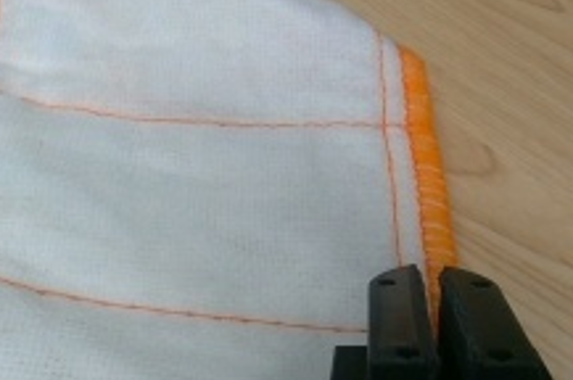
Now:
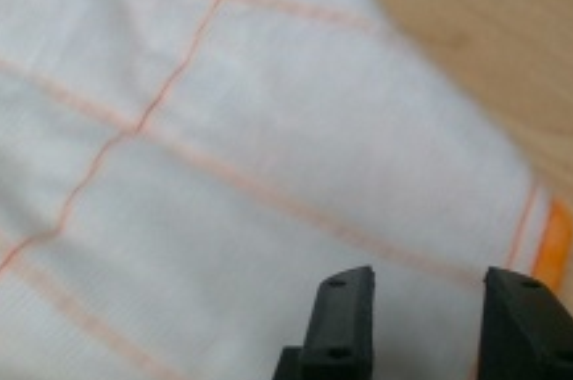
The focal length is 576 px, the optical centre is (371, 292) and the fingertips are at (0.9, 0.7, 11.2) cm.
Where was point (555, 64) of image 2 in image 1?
[463, 94]
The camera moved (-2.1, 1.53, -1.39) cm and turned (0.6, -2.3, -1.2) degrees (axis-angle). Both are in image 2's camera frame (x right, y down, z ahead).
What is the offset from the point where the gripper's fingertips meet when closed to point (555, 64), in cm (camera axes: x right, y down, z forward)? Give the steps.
In image 1: (463, 94)
Lens distortion: small
With the camera's turn undone = (463, 94) rotated by (-0.6, 2.3, 1.2) degrees = (491, 102)
Parallax in x = 491 - 555 = -64 px
Pixels from centre = 491 - 371 = 120 px
Depth = (focal length · move right - pixels from centre · move ahead) / parallax = (576 · (-2.1) - 120 · (-1.39)) / (-64) = (-1209.6 - (-166.8)) / (-64) = -1042.8 / (-64) = 16.3 cm
Right of the camera = (x - centre x) · depth / focal length = (555 - 371) · 16.3 / 576 = 5.2 cm
Down from the camera = (y - centre y) · depth / focal length = (64 - 292) · 16.3 / 576 = -6.5 cm
From the fingertips = (right, down, depth) - fingertips = (5.2, -6.5, 16.3) - (0.9, 0.7, 11.2) = (4.3, -7.2, 5.1) cm
Is that point where the fingertips would close? no
